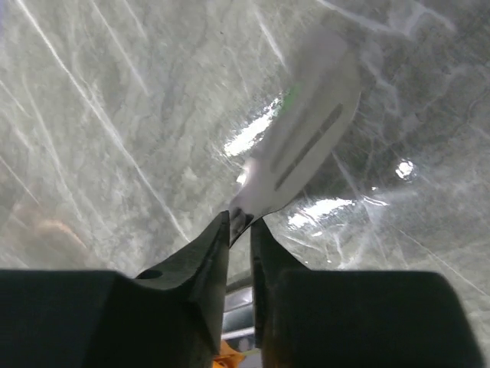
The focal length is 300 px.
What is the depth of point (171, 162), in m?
0.168
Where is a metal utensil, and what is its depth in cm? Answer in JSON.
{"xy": [306, 138], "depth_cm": 12.6}
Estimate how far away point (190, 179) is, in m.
0.169
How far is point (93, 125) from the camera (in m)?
0.178
